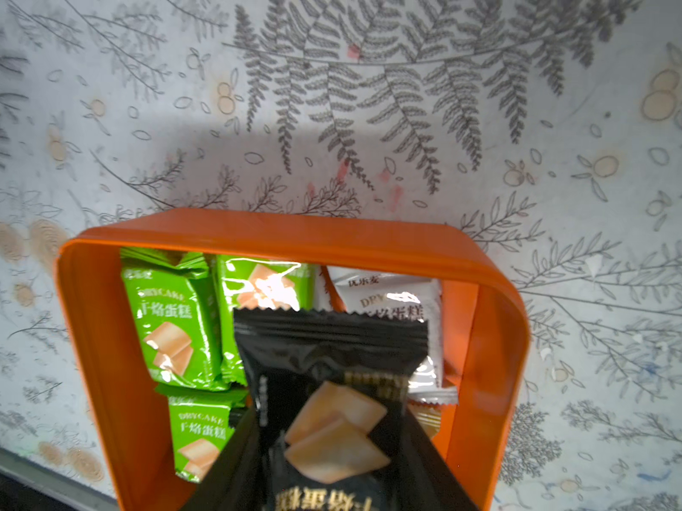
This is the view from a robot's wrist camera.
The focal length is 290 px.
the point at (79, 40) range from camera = 0.144 metres
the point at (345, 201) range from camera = 0.146 metres
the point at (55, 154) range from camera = 0.166 metres
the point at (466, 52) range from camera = 0.119 metres
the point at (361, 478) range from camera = 0.069 metres
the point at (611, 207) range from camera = 0.127 metres
